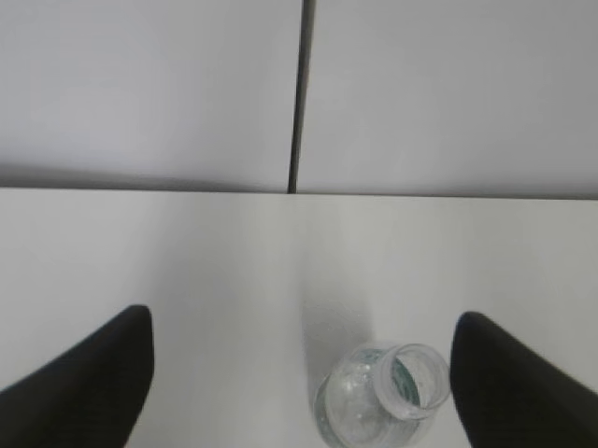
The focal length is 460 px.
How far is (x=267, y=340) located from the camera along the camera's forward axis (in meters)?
0.378

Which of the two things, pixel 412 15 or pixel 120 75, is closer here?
pixel 412 15

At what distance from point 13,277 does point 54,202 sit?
0.255ft

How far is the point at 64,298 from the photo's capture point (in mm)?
387

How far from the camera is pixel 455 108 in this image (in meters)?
0.360

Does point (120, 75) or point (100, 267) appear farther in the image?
point (100, 267)

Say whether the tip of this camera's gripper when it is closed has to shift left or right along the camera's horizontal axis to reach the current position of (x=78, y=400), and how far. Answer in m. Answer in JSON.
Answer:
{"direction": "left", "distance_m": 0.042}

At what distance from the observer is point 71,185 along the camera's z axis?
44.7cm

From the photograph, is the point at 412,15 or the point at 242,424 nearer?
the point at 412,15

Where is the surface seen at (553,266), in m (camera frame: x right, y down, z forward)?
(0.235, 0.053, 0.427)

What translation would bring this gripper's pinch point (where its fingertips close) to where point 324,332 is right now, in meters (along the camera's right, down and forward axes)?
(0.019, 0.068, 0.264)

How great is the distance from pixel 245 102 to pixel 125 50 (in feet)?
0.291

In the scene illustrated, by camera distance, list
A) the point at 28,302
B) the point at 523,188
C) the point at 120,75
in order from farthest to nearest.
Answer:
1. the point at 523,188
2. the point at 28,302
3. the point at 120,75

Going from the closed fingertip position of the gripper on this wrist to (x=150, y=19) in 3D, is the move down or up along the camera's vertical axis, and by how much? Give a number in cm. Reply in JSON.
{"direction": "up", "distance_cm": 15.3}

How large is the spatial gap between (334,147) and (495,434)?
0.316 m

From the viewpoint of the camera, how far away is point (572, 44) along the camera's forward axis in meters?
0.307

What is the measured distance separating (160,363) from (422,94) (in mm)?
290

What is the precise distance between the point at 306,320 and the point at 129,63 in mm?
240

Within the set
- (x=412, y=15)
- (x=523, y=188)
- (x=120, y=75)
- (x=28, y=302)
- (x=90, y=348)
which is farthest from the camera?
(x=523, y=188)

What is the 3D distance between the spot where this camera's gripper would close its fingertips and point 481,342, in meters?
0.042

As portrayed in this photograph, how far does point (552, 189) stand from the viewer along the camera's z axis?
1.528ft

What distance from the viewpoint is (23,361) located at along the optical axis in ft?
1.179

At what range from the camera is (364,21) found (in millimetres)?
287

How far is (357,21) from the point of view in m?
0.287

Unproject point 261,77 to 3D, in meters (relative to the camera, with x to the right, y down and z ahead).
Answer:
(-0.027, -0.094, 0.328)

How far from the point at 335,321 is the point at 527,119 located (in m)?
0.227

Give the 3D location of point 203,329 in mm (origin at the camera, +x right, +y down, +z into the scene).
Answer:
(-79, 100, 380)
